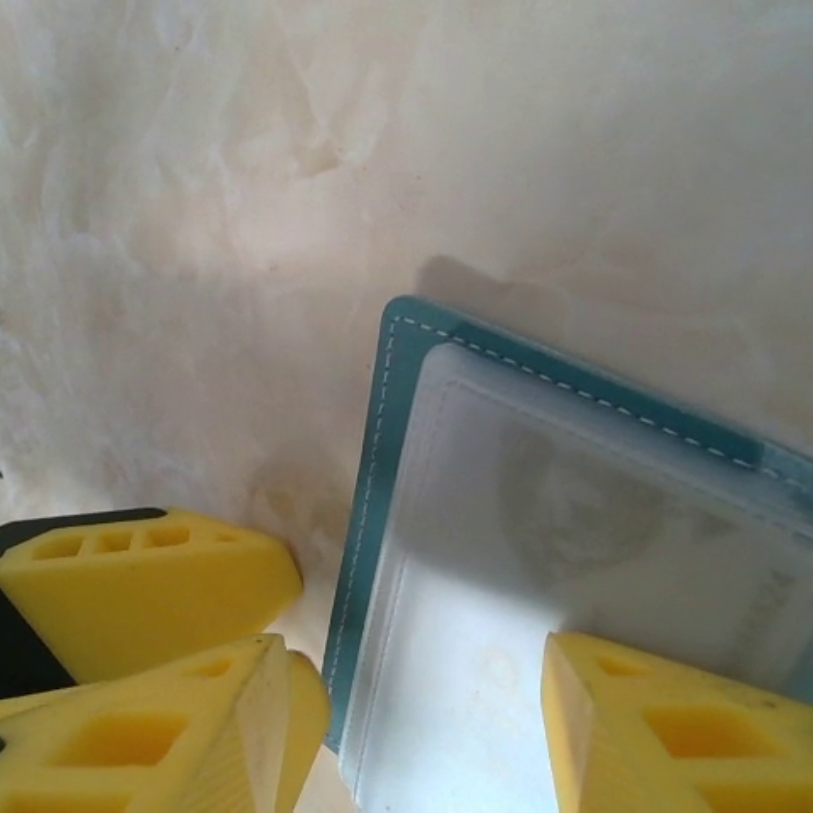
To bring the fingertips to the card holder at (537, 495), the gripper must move 1.8 centimetres to the right, 1.8 centimetres up and 1.6 centimetres forward.
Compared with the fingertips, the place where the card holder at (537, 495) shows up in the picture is higher.
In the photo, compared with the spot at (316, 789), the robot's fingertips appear higher.
